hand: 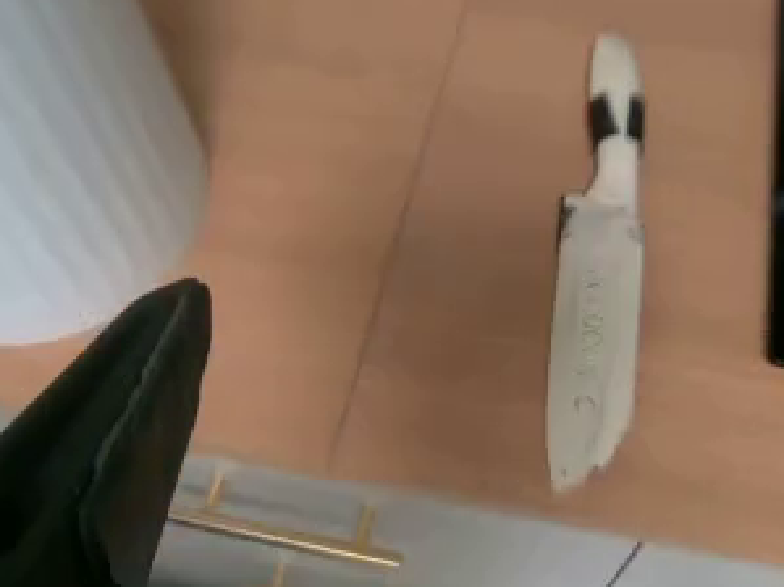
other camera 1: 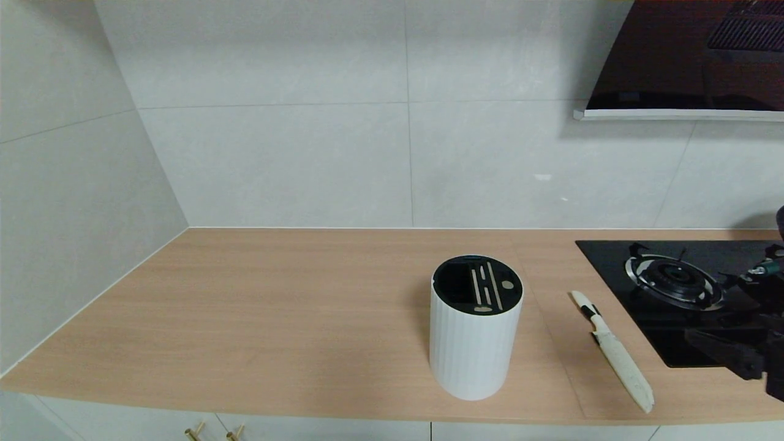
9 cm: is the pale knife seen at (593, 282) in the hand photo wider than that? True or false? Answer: false
